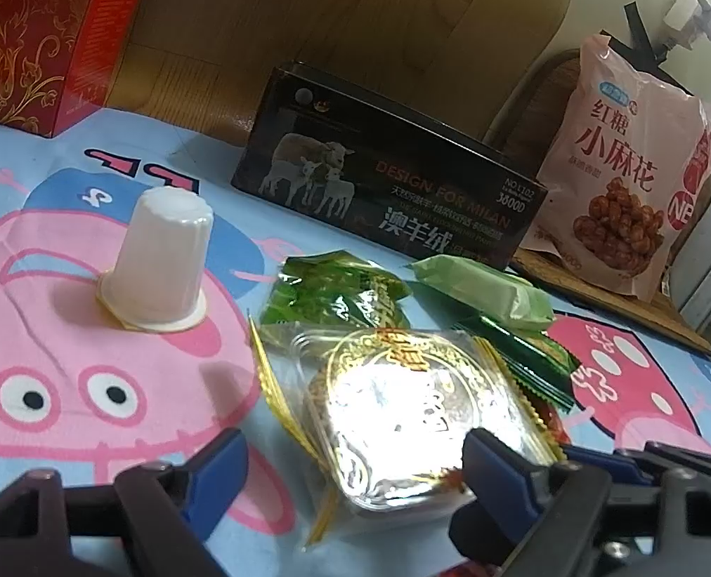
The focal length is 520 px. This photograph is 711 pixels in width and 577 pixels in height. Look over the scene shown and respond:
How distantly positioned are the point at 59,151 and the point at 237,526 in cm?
25.3

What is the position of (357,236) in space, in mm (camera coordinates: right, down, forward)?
(1, -35, 353)

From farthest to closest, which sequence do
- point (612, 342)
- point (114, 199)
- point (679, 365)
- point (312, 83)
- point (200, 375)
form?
point (679, 365) > point (612, 342) > point (312, 83) > point (114, 199) > point (200, 375)

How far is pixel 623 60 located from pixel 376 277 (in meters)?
0.388

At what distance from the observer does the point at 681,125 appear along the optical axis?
0.457 metres

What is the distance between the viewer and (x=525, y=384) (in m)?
0.244

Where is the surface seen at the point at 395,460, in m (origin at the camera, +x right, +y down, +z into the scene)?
(0.011, 0.049, 0.145)

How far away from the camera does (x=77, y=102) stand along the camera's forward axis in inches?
12.16

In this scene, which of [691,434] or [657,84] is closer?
[691,434]

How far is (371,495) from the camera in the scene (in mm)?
136

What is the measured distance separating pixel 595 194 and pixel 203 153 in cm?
36.0

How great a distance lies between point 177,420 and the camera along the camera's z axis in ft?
0.523

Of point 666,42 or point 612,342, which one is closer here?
point 612,342

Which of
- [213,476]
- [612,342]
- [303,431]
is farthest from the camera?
[612,342]

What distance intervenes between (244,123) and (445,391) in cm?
34.0

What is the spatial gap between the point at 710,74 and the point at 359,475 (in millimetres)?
676

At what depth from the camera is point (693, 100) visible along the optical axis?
44.9 centimetres

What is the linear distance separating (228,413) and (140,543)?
10.5cm

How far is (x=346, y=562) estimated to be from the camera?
0.459 feet

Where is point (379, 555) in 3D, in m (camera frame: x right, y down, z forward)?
(0.007, 0.081, 0.144)

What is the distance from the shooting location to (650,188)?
468mm

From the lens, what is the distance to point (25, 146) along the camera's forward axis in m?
0.261

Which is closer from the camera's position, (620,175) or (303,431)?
(303,431)
